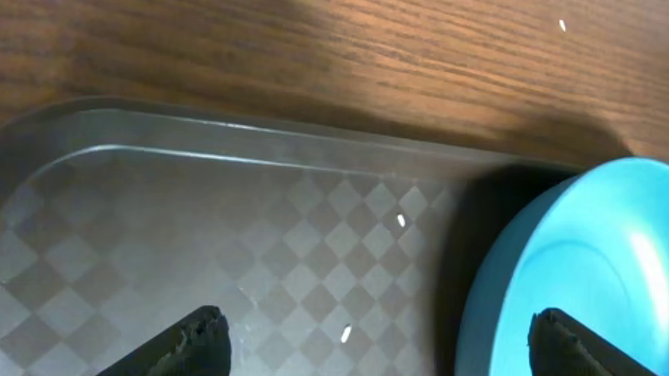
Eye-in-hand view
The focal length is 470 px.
From this vantage point, how far off is point [92, 222]? In cm, please. -> 16.9 cm or so.
Please tell me the depth of point [320, 127] as seen from the camera. In cm, please. -> About 19.5 cm.
Can you tell how far point [52, 9] is from the camera? In cm, please. -> I'd say 16.7 cm.
Range to point [201, 271]? In cm, please. -> The camera is 18.2 cm from point [201, 271].
How far is point [568, 176] from where the picture was taken? In cm, please. -> Maybe 24.5 cm.
